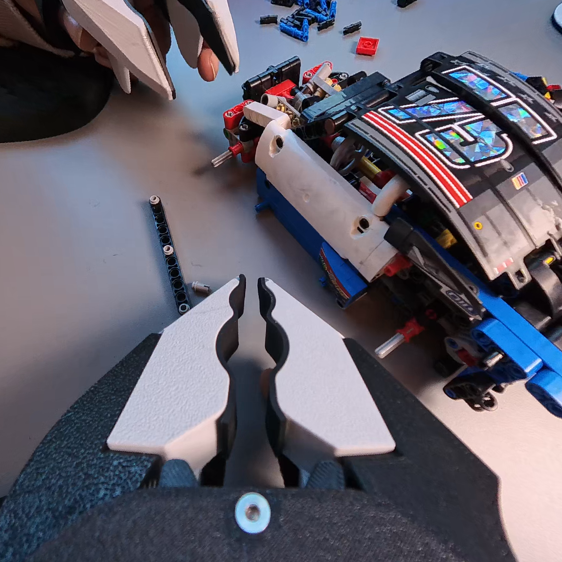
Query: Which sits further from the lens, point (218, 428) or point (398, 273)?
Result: Point (398, 273) lies farther out.
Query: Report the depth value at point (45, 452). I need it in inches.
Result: Somewhere near 2.1 inches.
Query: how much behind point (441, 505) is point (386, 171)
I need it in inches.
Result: Point (386, 171) sits 4.9 inches further back.
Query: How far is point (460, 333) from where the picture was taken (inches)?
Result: Maybe 5.6 inches.
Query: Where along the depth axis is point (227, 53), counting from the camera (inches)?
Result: The depth is 5.9 inches.
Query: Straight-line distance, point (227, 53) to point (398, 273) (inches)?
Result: I get 5.4 inches.
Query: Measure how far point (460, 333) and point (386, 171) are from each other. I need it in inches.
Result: About 3.8 inches apart.
